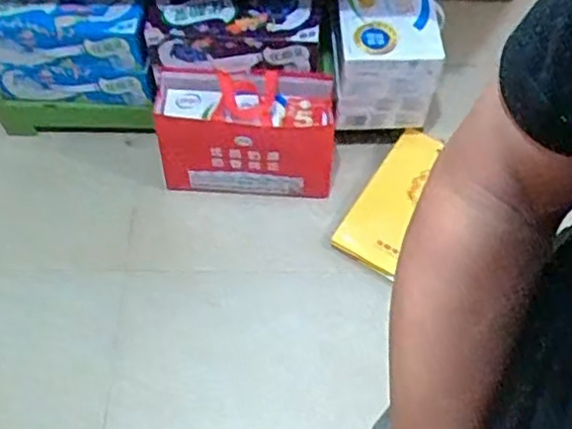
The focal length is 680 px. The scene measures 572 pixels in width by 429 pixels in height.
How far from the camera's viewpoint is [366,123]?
4.904ft

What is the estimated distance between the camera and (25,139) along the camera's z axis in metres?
1.74

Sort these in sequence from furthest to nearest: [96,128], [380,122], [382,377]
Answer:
[96,128]
[380,122]
[382,377]

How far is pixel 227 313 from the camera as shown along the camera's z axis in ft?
4.81

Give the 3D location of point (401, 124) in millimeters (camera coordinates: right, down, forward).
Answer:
(263, -206, 1545)

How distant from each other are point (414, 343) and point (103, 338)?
1172 mm

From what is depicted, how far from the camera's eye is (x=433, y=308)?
0.37 metres

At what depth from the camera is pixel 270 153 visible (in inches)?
57.11

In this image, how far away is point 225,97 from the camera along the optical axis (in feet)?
4.79

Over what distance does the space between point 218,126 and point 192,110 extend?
12.5cm

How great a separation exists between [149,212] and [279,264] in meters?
0.45

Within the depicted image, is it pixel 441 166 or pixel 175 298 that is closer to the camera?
pixel 441 166

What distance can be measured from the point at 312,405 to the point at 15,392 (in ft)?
2.04

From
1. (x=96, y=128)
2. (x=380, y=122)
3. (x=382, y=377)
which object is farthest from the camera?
(x=96, y=128)

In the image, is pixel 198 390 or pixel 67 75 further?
pixel 67 75

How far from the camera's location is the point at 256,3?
140.5 centimetres

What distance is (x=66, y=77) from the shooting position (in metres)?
1.56

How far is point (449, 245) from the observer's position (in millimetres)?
362

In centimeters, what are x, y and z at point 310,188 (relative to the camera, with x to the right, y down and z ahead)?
(5.7, -6.0, 155.9)

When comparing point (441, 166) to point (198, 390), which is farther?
point (198, 390)

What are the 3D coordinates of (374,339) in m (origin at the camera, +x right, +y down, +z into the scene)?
(0.184, 0.259, 1.405)

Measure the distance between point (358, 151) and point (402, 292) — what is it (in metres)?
1.21

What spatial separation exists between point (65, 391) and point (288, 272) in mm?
528
